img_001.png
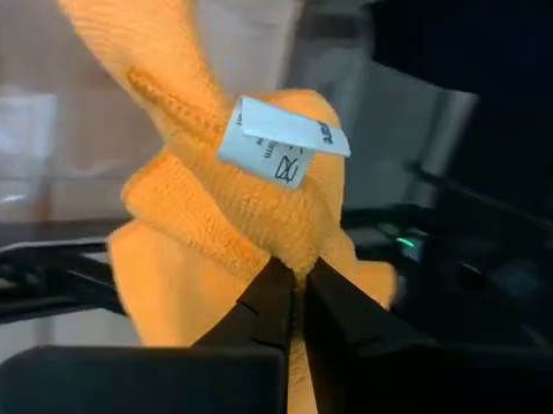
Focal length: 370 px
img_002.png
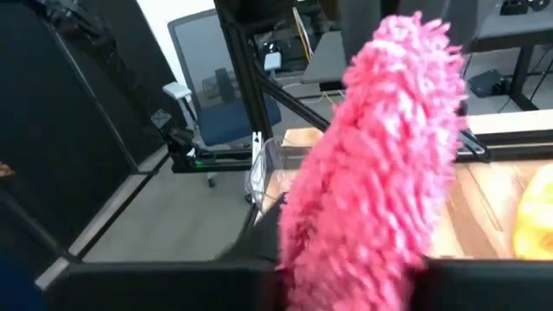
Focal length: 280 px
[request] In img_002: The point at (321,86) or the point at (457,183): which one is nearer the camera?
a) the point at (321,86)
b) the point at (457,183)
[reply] b
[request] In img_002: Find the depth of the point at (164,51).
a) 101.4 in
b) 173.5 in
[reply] a
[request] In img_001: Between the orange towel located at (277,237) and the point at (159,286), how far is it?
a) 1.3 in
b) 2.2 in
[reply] b
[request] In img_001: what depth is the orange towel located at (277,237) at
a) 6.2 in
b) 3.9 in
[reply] b
